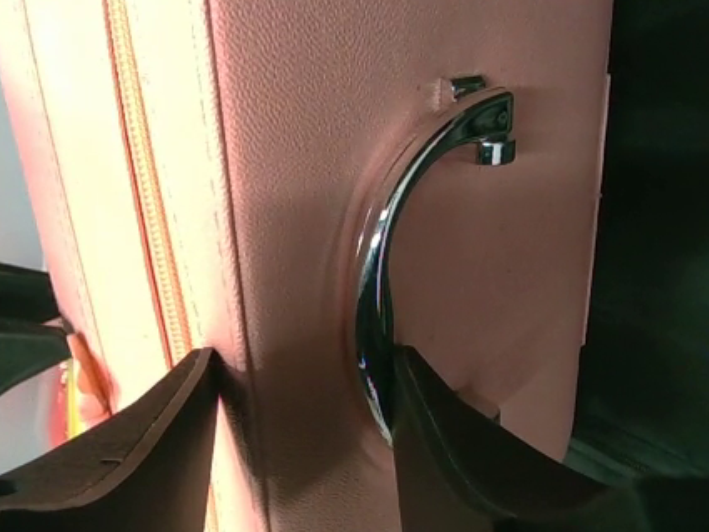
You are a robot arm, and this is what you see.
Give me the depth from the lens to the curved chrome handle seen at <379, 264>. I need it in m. ~0.135 metres
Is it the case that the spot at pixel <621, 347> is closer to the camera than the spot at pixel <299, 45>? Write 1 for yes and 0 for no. 0
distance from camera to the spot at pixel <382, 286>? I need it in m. ~0.137 metres
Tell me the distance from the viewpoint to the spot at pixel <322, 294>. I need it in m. ~0.137 metres
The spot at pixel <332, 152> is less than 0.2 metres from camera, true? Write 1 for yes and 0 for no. 1
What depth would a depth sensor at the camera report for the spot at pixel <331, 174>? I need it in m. ~0.129 metres
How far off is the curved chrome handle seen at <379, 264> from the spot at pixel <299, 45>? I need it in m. ~0.046 metres
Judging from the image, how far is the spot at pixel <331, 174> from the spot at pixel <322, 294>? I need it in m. ~0.025 metres
